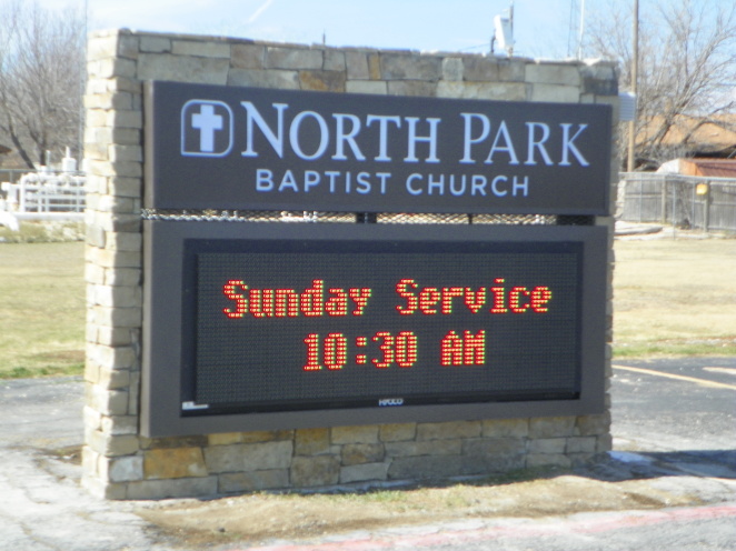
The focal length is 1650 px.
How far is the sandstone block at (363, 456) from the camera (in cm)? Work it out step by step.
Opposite edges: (342, 455), (385, 452)
Physical span ≈ 20.2 cm
Apparent span = √((385 - 342)² + (455 - 452)²) = 43 px
Distance = focal length · physical span / apparent span = 1650 · 20.2 / 43 = 775.1 cm
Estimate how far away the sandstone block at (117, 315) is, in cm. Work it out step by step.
Opposite edges: (86, 316), (141, 317)
Physical span ≈ 22.9 cm
Apparent span = √((141 - 86)² + (317 - 316)²) = 55 px
Distance = focal length · physical span / apparent span = 1650 · 22.9 / 55 = 687.0 cm
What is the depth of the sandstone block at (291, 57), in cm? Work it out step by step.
Opposite edges: (266, 58), (323, 59)
Physical span ≈ 25.7 cm
Apparent span = √((323 - 266)² + (59 - 58)²) = 57 px
Distance = focal length · physical span / apparent span = 1650 · 25.7 / 57 = 743.9 cm
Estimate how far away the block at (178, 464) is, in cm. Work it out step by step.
Opposite edges: (143, 464), (204, 460)
Physical span ≈ 27.1 cm
Apparent span = √((204 - 143)² + (464 - 460)²) = 61 px
Distance = focal length · physical span / apparent span = 1650 · 27.1 / 61 = 733.0 cm
